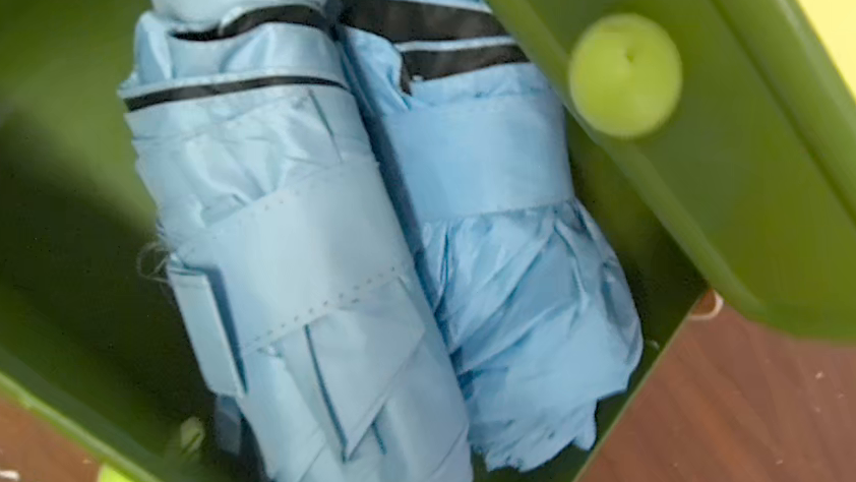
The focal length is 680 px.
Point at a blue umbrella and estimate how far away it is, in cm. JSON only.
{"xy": [292, 272], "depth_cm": 17.2}
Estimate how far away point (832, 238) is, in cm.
14.8
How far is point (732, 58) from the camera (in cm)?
12.8
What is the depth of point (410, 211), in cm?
20.4
